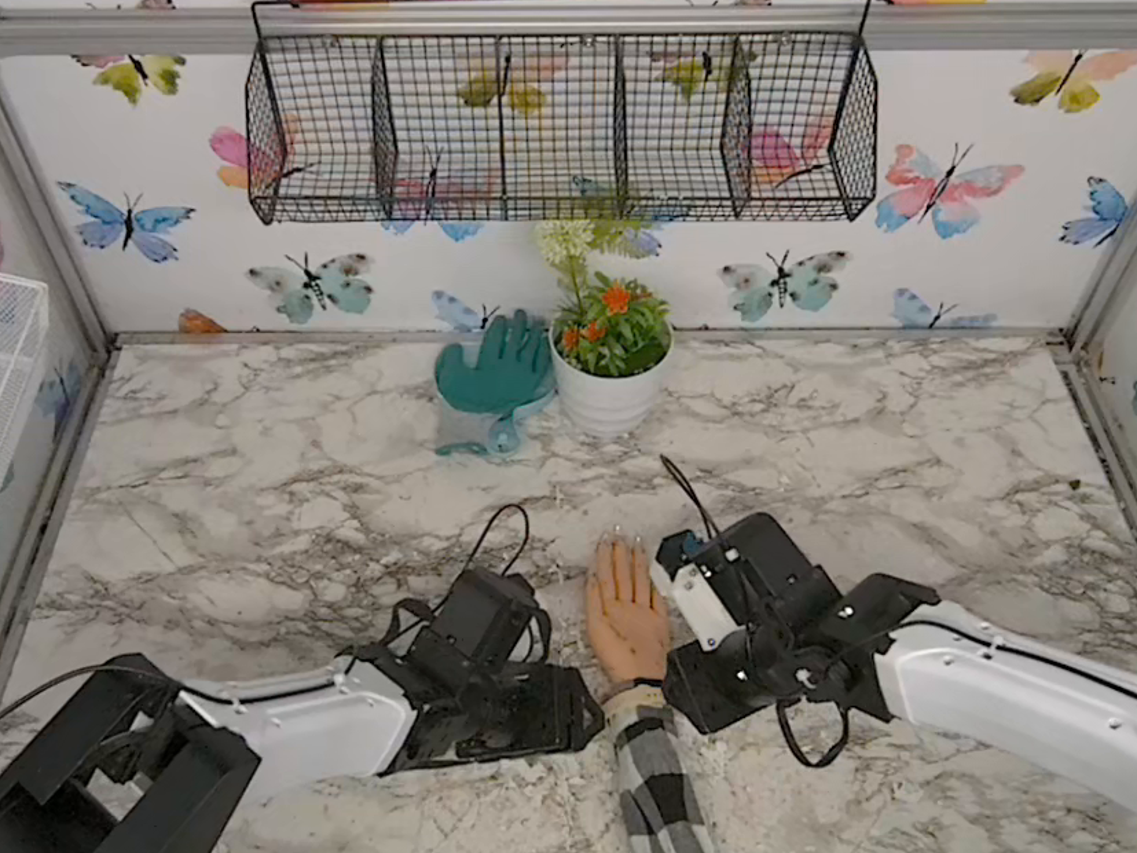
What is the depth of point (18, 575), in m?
1.09
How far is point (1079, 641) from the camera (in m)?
0.98
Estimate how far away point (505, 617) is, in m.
0.74
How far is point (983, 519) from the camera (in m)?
1.07
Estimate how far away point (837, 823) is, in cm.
87.8
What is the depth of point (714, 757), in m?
0.91
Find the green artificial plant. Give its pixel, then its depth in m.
(613, 328), 1.001 m
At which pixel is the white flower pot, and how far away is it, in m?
(601, 406), 1.098 m
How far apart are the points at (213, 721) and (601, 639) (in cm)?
48.0
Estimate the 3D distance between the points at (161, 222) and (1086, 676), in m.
1.00
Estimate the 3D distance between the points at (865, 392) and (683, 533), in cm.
46.7
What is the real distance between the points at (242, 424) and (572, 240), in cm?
42.3
